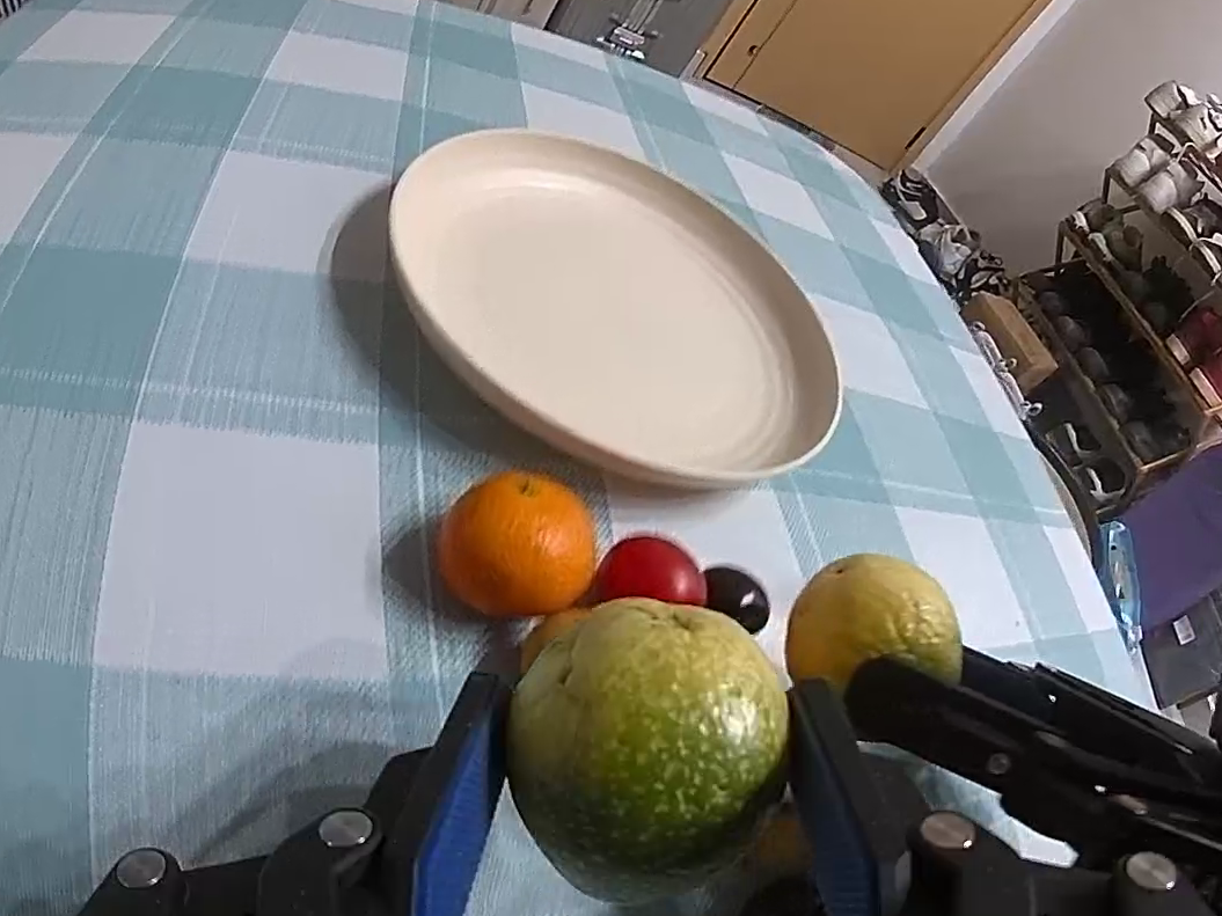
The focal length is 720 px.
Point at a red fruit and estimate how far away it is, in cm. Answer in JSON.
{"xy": [650, 572], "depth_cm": 18.3}
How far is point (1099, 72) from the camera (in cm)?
153.3
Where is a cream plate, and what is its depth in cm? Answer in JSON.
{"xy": [609, 329], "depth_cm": 26.6}
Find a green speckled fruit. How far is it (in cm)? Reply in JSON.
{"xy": [650, 757], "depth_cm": 8.9}
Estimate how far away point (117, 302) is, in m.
0.168
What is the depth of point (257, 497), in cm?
16.5
